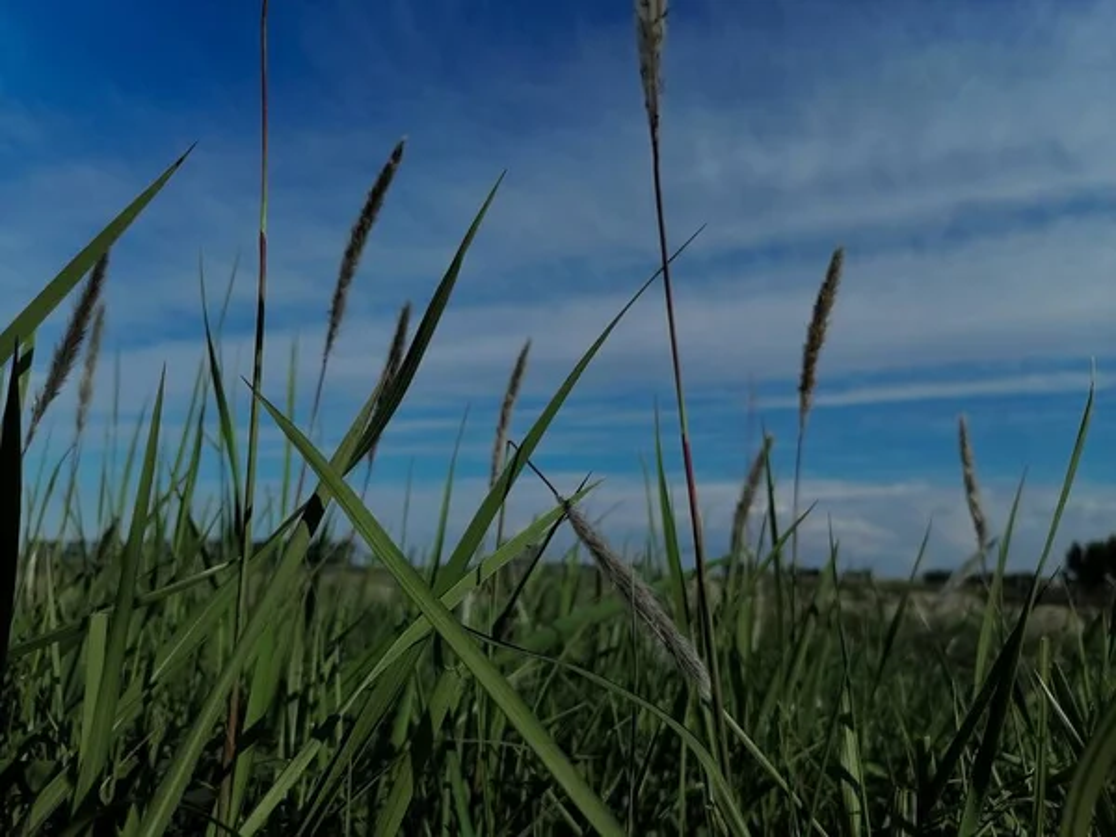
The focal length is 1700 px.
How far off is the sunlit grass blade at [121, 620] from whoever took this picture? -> ~91.2 centimeters
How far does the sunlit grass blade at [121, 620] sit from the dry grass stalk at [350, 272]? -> ~37.3 centimeters
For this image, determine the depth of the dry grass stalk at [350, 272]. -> ~120.6 centimeters
